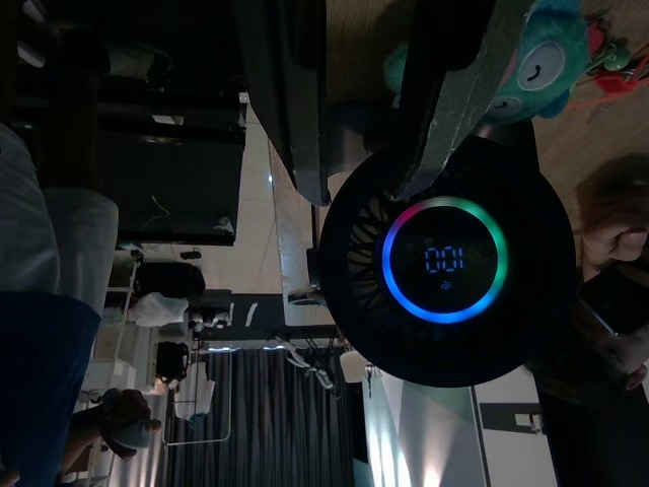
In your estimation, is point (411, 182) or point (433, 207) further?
point (433, 207)

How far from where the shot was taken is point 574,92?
257mm

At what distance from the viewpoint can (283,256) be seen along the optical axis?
529 millimetres

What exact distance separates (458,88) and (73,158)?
0.983m

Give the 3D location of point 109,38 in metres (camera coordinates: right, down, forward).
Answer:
(-0.538, -0.516, 0.989)

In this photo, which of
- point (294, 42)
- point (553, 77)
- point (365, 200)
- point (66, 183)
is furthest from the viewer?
point (66, 183)

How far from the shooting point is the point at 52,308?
2.177ft

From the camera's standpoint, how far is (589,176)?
0.368 meters

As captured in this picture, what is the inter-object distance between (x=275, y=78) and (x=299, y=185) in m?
0.033

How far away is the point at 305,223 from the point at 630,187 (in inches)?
12.42

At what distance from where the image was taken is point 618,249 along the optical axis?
0.386 metres

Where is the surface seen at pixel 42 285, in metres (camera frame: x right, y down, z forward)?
(-0.468, 0.060, 0.658)

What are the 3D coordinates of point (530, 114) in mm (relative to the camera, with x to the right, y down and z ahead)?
(109, -73, 220)

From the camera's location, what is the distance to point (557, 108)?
21.9 centimetres

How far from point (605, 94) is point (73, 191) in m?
0.882

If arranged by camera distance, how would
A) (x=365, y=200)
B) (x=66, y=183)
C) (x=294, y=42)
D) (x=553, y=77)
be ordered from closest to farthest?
(x=294, y=42), (x=365, y=200), (x=553, y=77), (x=66, y=183)

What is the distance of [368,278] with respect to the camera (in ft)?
0.456

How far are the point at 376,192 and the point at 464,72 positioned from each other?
6.8 centimetres

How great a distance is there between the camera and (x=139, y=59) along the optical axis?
1037 mm

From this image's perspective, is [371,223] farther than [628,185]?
No

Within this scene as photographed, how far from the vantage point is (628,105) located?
0.898 feet

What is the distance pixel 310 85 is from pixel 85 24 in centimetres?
118.8

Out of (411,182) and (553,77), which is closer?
(411,182)
